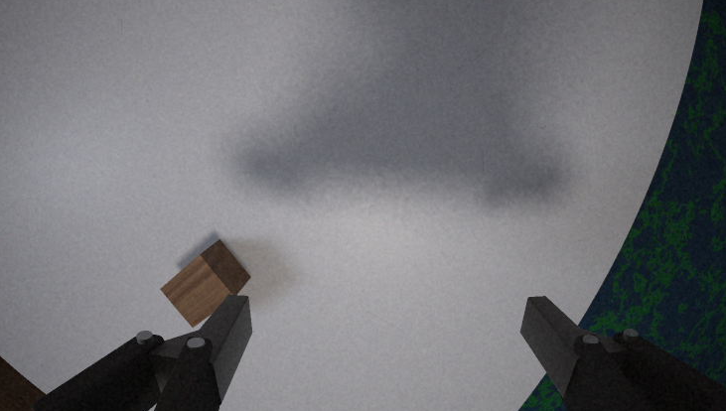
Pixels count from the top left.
Q: Figure out whether pixel [552, 392] or pixel [114, 105] is nearer the camera.
A: pixel [114, 105]
Q: Now determine: pixel [698, 64] or the block near [206, 283], which is farther from the camera?
A: pixel [698, 64]
Q: how far away is pixel [12, 358] from the camera in this shot
In inches, please. Number only.
A: 10.8
Q: Quick sanity check: pixel [579, 147] more than 3 inches out from the camera? Write 1 for yes and 0 for no.
A: 1
Q: Need depth of pixel [81, 225] from the camera. In inches, please. Number only.
A: 9.0
Q: Depth to pixel [637, 90], please. In inches, please. Number only.
A: 7.4
